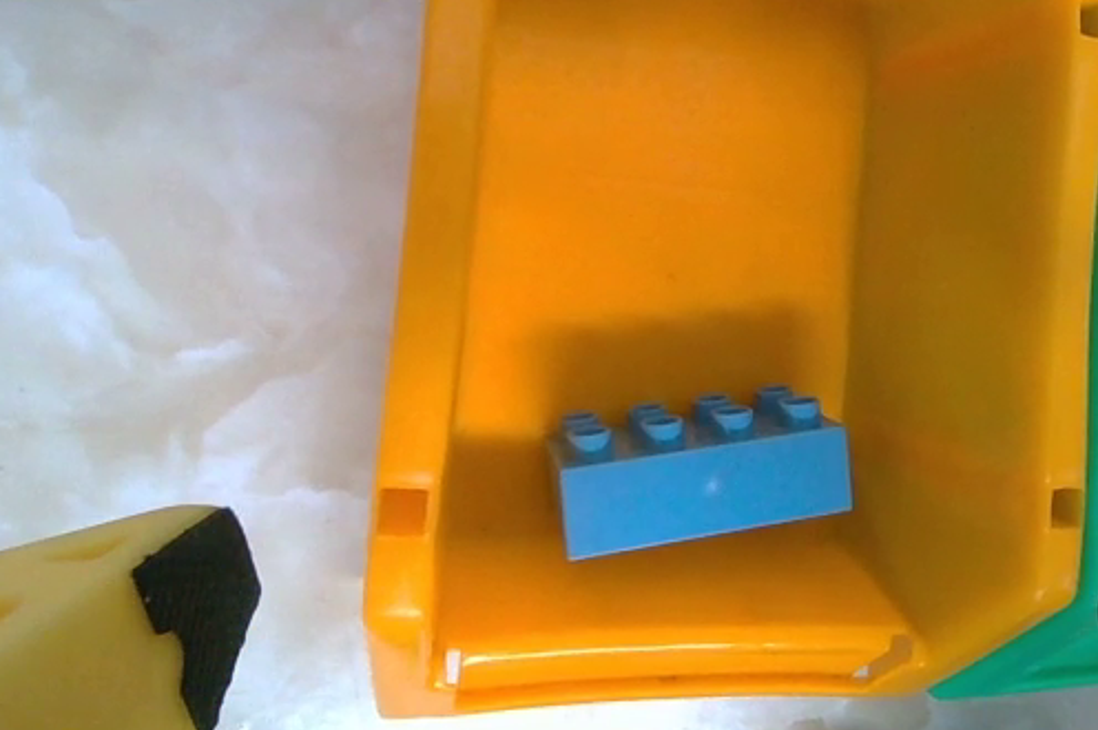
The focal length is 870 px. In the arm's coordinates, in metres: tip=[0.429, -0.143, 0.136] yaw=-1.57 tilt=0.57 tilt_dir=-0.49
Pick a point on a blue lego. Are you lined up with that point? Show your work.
Blue lego: at (660, 481)
Spot straight below the gripper: (529, 403)
Error right in the image ≈ 0.023 m
Error up in the image ≈ -0.013 m
Image right, in the arm's axes = (cos(yaw), sin(yaw)) = (cos(-1.57), sin(-1.57)) = (0.001, -1.000)
Image up, in the arm's axes = (-sin(yaw), cos(yaw)) = (1.000, 0.001)
Move = error right × image right + error up × image up = 0.023 × (0.001, -1.000) + (-0.013) × (1.000, 0.001) = (-0.013, -0.023) m
Goal = tip + move = (0.429, -0.143) + (-0.013, -0.023) = (0.416, -0.166) m
Distance to move = √((-0.013)² + (-0.023)²) = 0.026 m
Lined up (within 0.02 m)? 0.026 ≥ 0.02, so no
